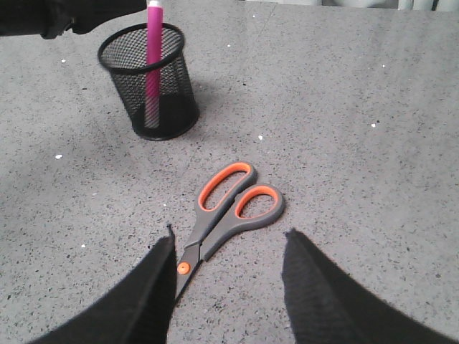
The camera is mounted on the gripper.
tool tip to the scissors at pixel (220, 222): 19.6 cm.
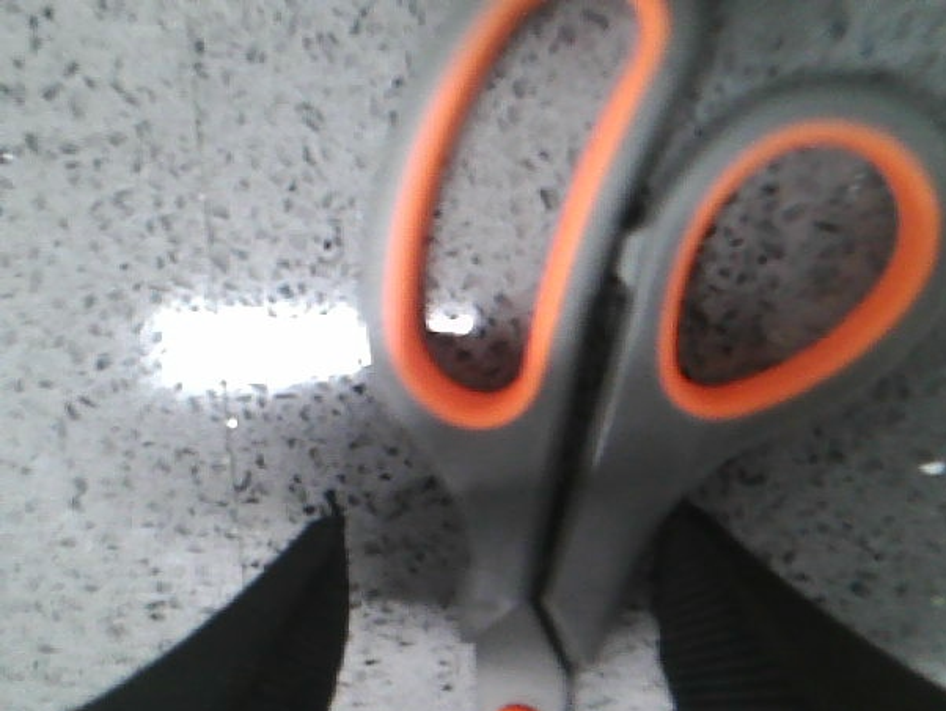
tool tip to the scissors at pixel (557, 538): 0.9 cm.
